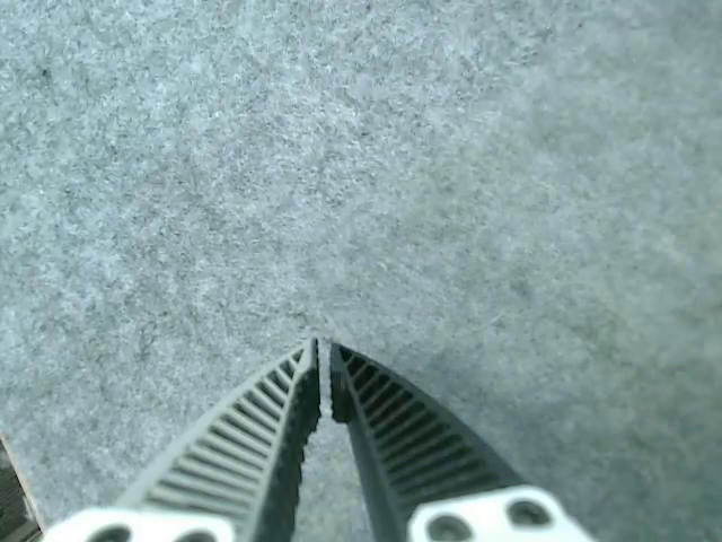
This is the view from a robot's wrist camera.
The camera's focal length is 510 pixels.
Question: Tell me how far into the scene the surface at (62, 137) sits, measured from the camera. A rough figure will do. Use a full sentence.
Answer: From where the picture was taken, the surface at (62, 137) is about 16 centimeters away.

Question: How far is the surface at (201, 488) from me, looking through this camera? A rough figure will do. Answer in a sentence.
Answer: The distance between the camera and the surface at (201, 488) comes out to 8 centimeters.

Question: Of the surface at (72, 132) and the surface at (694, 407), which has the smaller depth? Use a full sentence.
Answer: Of the surface at (72, 132) and the surface at (694, 407), the camera is closer to the surface at (694, 407).

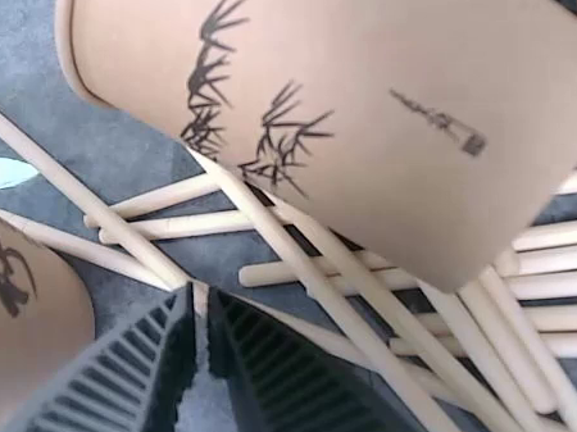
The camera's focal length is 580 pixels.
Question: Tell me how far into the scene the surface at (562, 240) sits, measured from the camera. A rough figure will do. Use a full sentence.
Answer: From where the picture was taken, the surface at (562, 240) is about 15 centimeters away.

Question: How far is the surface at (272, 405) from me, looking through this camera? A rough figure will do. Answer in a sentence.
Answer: The distance between the camera and the surface at (272, 405) comes out to 9 centimeters.

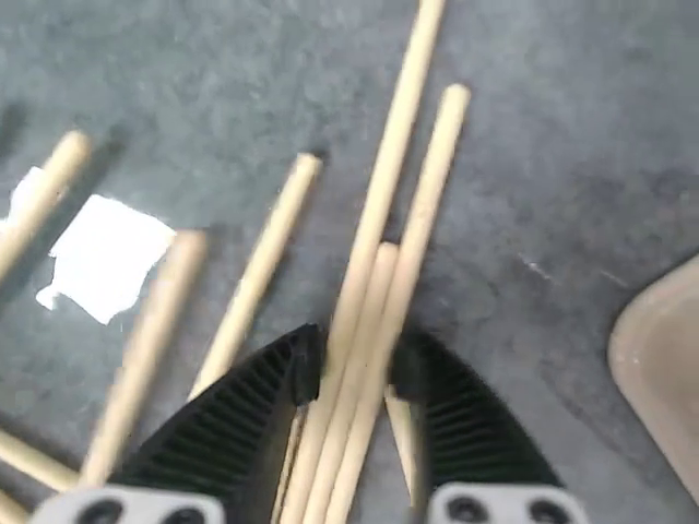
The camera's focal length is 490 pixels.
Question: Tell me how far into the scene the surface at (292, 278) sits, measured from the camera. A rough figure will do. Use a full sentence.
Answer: From where the picture was taken, the surface at (292, 278) is about 12 centimeters away.

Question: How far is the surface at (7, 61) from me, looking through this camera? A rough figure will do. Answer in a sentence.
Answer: The distance between the camera and the surface at (7, 61) comes out to 11 centimeters.

